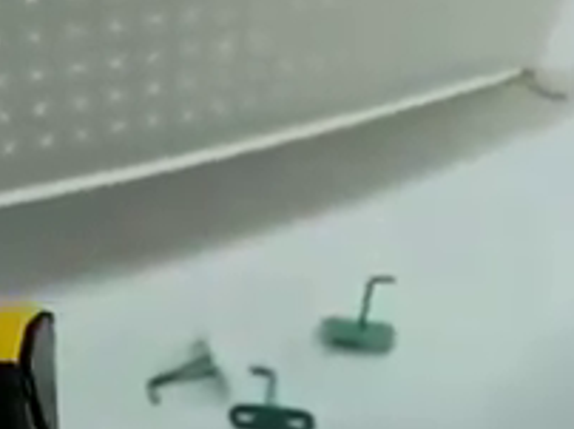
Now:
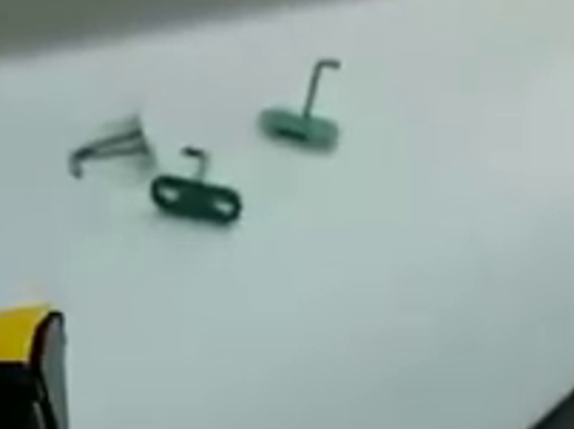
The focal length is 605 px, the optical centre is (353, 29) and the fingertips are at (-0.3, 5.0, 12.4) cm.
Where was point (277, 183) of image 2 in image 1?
[344, 395]
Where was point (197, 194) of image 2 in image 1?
[271, 416]
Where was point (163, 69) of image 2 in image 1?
[222, 288]
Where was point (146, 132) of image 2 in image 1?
[215, 356]
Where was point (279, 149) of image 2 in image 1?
[341, 359]
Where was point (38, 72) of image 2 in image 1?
[102, 296]
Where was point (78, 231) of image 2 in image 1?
out of view
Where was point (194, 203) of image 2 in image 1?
[268, 422]
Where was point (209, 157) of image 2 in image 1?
[277, 375]
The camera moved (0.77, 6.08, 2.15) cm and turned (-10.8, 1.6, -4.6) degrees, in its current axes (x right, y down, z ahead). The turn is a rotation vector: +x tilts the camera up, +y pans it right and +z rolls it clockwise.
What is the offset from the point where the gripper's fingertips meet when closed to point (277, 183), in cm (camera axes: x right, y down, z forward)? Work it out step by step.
Same point in image 1: (344, 395)
Lens distortion: too large to triangulate
Depth ≈ 30.5 cm
Right of the camera ≈ -4.0 cm
Down from the camera ≈ 8.0 cm
Offset = (right, down, depth) − fingertips = (-4.0, 8.0, 30.5) − (-0.3, 5.0, 12.4) = (-3.7, 3.0, 18.1) cm
Between the fingers? no
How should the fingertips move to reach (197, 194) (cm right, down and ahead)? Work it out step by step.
Same point in image 1: (271, 416)
Lens distortion: too large to triangulate
Depth ≈ 26.7 cm
Right of the camera ≈ -7.2 cm
Down from the camera ≈ 7.7 cm
Offset = (right, down, depth) − fingertips = (-7.2, 7.7, 26.7) − (-0.3, 5.0, 12.4) = (-6.9, 2.7, 14.3) cm
Between the fingers? no
